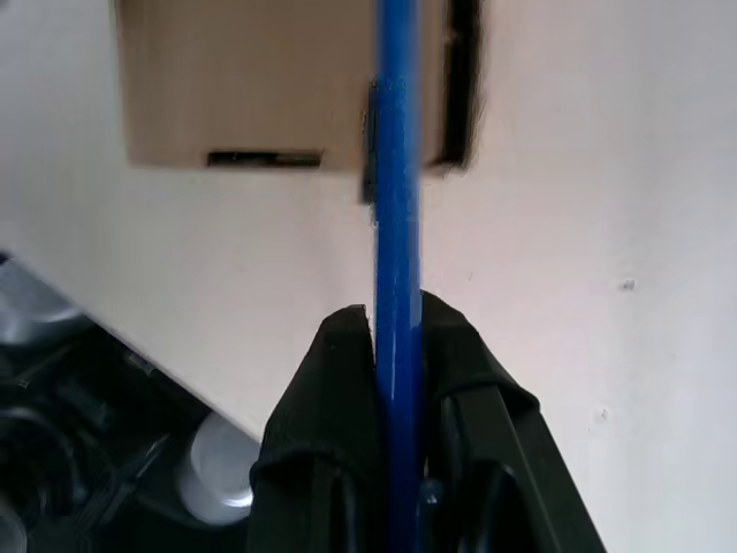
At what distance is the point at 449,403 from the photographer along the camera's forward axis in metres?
0.061

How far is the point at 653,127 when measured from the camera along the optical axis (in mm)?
154

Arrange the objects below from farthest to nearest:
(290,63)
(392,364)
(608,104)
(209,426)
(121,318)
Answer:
(209,426) → (121,318) → (608,104) → (290,63) → (392,364)

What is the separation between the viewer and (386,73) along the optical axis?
0.074 metres

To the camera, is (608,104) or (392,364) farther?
(608,104)

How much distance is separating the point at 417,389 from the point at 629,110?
0.469 ft

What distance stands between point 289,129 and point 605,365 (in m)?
0.150

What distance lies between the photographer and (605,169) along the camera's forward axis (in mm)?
161

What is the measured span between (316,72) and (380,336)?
7.7cm

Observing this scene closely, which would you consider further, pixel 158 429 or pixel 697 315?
pixel 158 429

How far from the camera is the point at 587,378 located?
0.181 metres

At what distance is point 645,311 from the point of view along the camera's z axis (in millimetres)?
170

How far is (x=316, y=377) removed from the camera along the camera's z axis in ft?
0.218

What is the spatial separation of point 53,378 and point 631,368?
38.8cm

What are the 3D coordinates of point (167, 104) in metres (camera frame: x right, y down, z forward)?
(-0.054, -0.048, 0.128)

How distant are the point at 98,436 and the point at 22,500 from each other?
54 mm

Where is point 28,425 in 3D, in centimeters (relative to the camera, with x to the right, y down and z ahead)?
(-23.6, 10.8, 32.3)

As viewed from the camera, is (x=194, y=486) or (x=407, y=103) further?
(x=194, y=486)

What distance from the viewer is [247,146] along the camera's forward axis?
125mm

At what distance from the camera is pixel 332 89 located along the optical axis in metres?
0.113

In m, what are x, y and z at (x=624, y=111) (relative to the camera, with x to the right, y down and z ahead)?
(0.092, -0.057, 0.155)

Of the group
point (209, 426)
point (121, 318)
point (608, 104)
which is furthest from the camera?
point (209, 426)

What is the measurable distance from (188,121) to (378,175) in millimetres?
79
